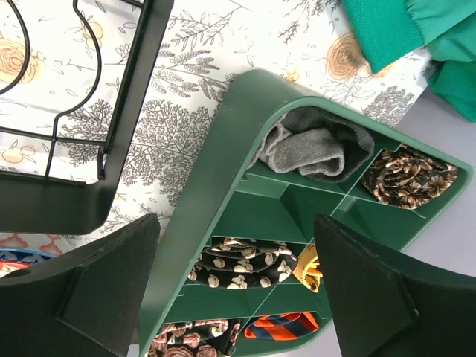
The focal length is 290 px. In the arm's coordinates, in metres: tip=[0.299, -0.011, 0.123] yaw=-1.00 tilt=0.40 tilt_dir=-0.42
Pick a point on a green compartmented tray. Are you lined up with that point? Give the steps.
Green compartmented tray: at (297, 216)
Where the gripper would land: (190, 123)
Gap right in the image ≈ 0.090 m
Gap up in the image ≈ -0.097 m
Image right, in the arm's axes = (cos(yaw), sin(yaw)) = (cos(-1.00), sin(-1.00)) = (0.540, -0.841)
Image up, in the arm's axes = (-sin(yaw), cos(yaw)) = (0.841, 0.540)
Move = gap right · image right + gap up · image up = 0.090 · (0.540, -0.841) + (-0.097) · (0.841, 0.540) = (-0.033, -0.128) m
Target = tip + move = (0.299, -0.011) + (-0.033, -0.128) = (0.266, -0.139) m
Length of the move = √((-0.033)² + (-0.128)²) = 0.132 m
Lined up (within 0.02 m)? 0.132 ≥ 0.02, so no
